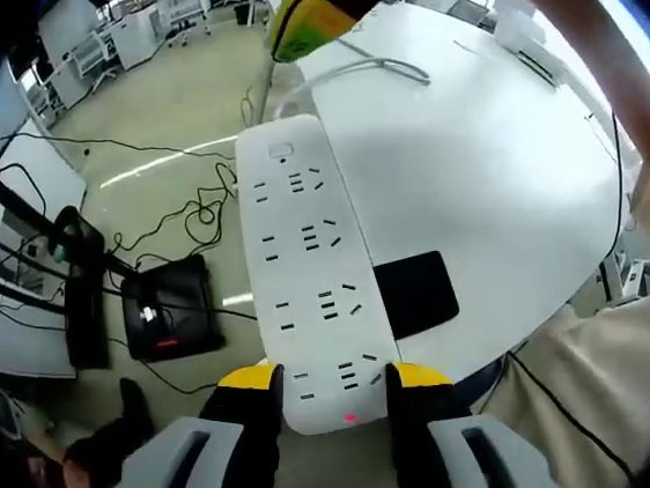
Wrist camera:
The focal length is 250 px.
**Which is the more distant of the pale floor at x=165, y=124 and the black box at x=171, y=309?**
The pale floor is farther.

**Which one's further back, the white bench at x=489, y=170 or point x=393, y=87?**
Point x=393, y=87 is further.

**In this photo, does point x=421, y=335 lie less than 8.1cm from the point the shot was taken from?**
No

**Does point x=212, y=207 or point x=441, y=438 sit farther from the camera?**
The farther one is point x=212, y=207.

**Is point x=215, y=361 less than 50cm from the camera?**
No

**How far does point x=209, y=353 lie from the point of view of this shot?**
Approximately 77.9cm.

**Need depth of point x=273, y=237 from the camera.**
I'd say 15.1cm.

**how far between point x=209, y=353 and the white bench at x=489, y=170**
It's about 97.0cm.

